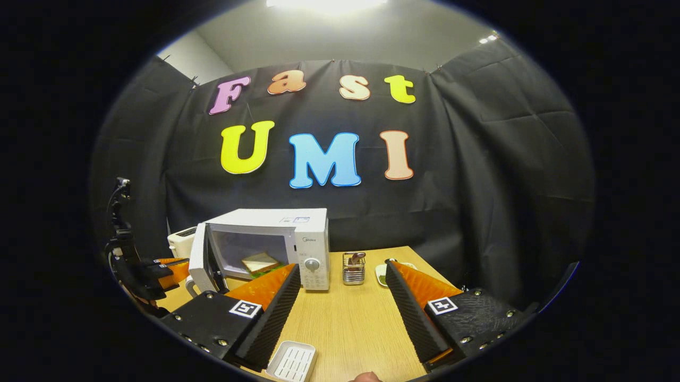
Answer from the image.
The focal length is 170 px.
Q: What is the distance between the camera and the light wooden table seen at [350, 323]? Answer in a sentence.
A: It's 11.9 inches away.
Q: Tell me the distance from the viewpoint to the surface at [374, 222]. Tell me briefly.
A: Looks like 33.6 inches.
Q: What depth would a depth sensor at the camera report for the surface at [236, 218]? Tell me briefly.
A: 20.2 inches or so.
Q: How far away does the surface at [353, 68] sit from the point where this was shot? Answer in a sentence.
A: I'd say 32.7 inches.
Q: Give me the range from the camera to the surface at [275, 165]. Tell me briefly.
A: Somewhere near 31.9 inches.
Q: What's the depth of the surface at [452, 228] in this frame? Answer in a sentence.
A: It's 32.5 inches away.
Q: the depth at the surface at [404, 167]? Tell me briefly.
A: Estimated at 34.0 inches.
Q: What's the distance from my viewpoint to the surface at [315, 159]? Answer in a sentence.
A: It's about 32.6 inches away.
